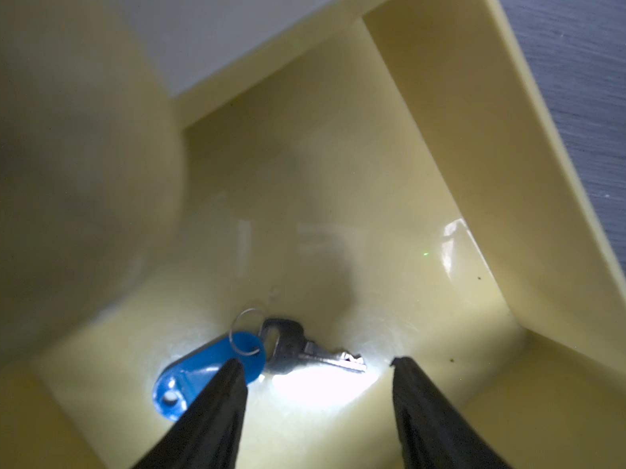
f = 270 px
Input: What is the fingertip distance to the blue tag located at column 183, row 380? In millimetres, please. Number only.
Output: 58
